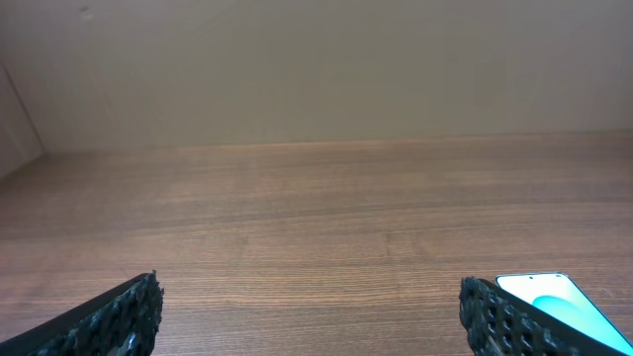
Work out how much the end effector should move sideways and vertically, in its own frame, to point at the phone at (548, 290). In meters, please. Right: 0.212 m / down: 0.146 m.
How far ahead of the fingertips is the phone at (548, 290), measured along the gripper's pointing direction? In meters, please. 0.146 m.
